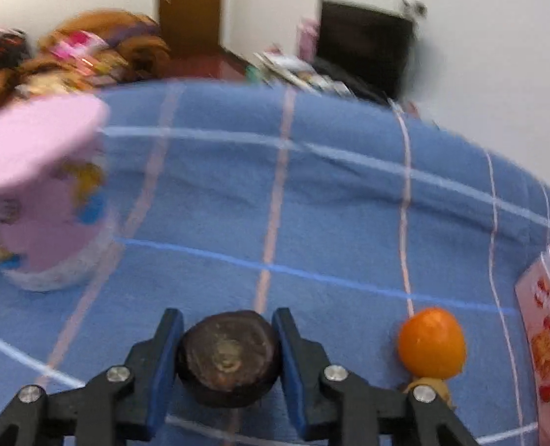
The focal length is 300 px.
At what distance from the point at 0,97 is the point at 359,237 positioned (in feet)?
10.45

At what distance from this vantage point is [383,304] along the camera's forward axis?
0.555 ft

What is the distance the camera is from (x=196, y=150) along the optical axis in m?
0.21

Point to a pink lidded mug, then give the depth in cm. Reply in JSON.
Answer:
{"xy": [38, 195], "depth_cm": 10.0}

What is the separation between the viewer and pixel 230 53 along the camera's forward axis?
366.1cm

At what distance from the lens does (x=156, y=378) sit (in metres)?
0.07

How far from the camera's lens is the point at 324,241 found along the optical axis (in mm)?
192

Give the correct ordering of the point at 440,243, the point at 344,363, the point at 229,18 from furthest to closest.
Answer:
the point at 229,18, the point at 440,243, the point at 344,363

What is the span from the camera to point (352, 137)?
214mm

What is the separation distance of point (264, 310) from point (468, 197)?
0.19 metres

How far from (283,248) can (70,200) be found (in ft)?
0.40

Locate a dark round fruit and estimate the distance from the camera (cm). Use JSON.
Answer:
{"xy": [229, 360], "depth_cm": 9.2}

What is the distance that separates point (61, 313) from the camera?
0.413 feet

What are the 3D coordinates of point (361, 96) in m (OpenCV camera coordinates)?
(0.483, -0.677, 1.478)

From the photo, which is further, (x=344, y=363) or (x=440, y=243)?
(x=440, y=243)

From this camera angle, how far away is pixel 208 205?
20.0cm

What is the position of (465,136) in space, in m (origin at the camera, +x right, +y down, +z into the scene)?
(0.896, -0.404, 1.154)

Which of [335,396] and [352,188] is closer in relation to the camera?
[335,396]

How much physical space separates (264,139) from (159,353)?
0.17 metres
